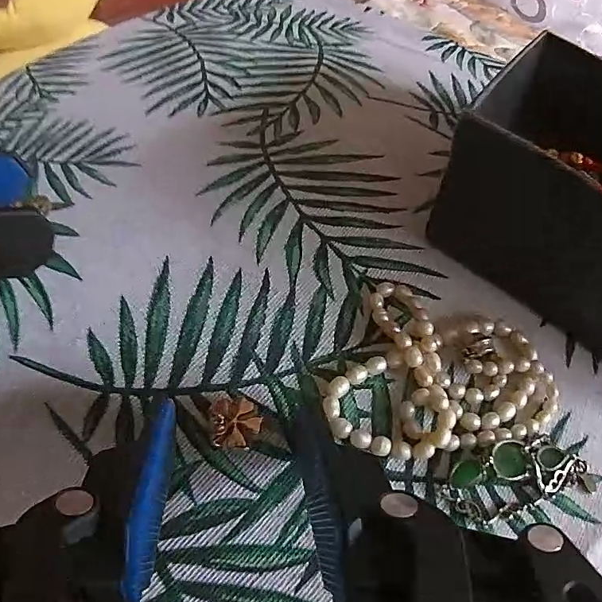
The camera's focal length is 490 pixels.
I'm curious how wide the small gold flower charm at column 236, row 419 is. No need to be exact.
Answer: Approx. 14 mm.
